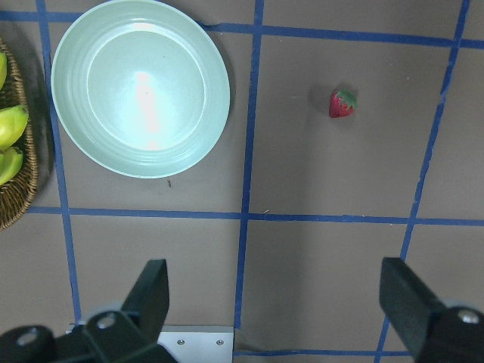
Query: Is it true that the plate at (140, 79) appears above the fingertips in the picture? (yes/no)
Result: yes
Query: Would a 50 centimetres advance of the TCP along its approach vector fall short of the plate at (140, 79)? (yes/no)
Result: no
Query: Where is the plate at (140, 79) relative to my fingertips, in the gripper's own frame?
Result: left by 14.2 centimetres, up by 10.1 centimetres, forward by 27.2 centimetres
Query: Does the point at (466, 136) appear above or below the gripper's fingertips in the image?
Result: above
